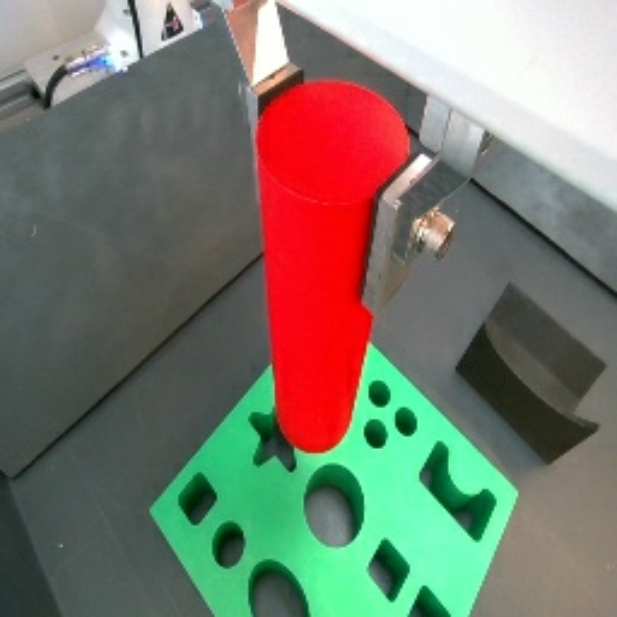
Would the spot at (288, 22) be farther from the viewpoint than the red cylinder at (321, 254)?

Yes.

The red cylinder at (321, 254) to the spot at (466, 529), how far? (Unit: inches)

12.9 inches.

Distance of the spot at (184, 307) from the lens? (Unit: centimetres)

44.8 centimetres.

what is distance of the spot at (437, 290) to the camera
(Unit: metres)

0.495 metres.

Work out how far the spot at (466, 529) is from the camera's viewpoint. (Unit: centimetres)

36.0 centimetres.

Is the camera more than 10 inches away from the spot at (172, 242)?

Yes.

